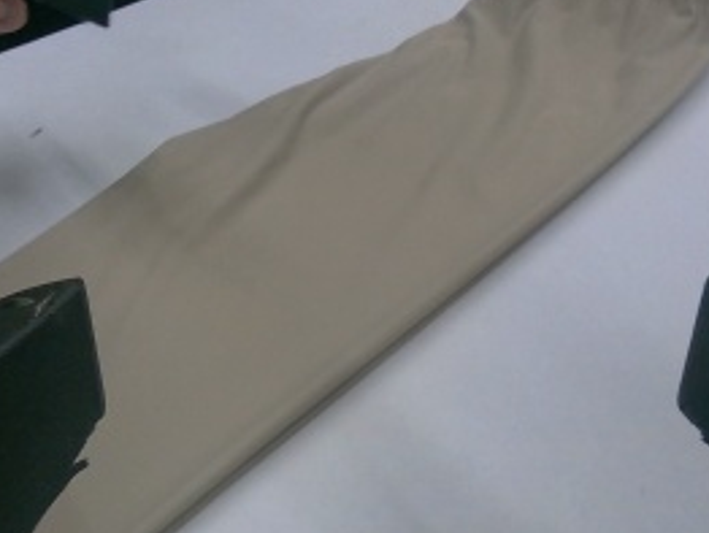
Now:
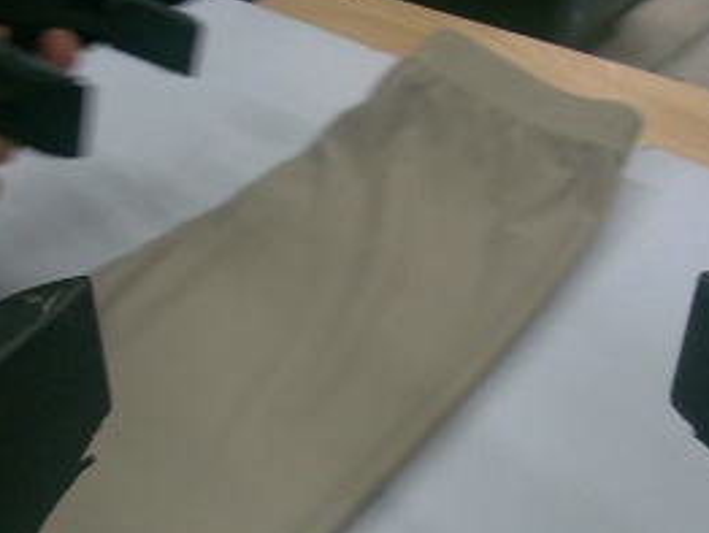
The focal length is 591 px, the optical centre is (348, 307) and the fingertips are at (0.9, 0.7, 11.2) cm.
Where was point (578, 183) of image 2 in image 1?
[697, 27]
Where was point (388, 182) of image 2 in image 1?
[532, 36]
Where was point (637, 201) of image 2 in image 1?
out of view
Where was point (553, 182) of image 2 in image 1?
[675, 28]
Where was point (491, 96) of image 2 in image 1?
out of view
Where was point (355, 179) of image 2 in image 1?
[500, 37]
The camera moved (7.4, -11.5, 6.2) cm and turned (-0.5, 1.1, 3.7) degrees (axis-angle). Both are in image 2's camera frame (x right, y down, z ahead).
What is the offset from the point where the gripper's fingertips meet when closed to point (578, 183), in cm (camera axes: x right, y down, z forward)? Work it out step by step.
Same point in image 1: (697, 27)
Lens distortion: small
Corrected for the turn = (697, 27) rotated by (0.5, -1.1, -3.7) degrees = (665, 2)
Shift in y = 2 - 183 = -181 px
Pixels from centre = 2 - 307 = -305 px
Depth = (focal length × move down - pixels from centre × move ahead) / shift = (591 × (-11.5) - (-305) × 6.2) / (-181) = (-6796.5 - (-1891)) / (-181) = -4905.5 / (-181) = 27.1 cm
Right of the camera = (x - centre x) × depth / focal length = (578 - 348) × 27.1 / 591 = 10.5 cm
Down from the camera = (y - centre y) × depth / focal length = (183 - 307) × 27.1 / 591 = -5.7 cm
Offset = (right, down, depth) - fingertips = (10.5, -5.7, 27.1) - (0.9, 0.7, 11.2) = (9.6, -6.4, 15.9) cm
Is that point where the fingertips would close? no
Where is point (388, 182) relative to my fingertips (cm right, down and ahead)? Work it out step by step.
Same point in image 1: (532, 36)
Lens distortion: small
Corrected for the turn = (532, 36) rotated by (0.5, -1.1, -3.7) degrees = (502, 20)
Shift in y = 20 - 182 = -162 px
Pixels from centre = 20 - 307 = -287 px
Depth = (focal length × move down - pixels from centre × move ahead) / shift = (591 × (-11.5) - (-287) × 6.2) / (-162) = (-6796.5 - (-1779.4)) / (-162) = -5017.1 / (-162) = 31.0 cm
Right of the camera = (x - centre x) × depth / focal length = (388 - 348) × 31.0 / 591 = 2.1 cm
Down from the camera = (y - centre y) × depth / focal length = (182 - 307) × 31.0 / 591 = -6.6 cm
Offset = (right, down, depth) - fingertips = (2.1, -6.6, 31.0) - (0.9, 0.7, 11.2) = (1.2, -7.3, 19.8) cm
Is that point where the fingertips would close? no
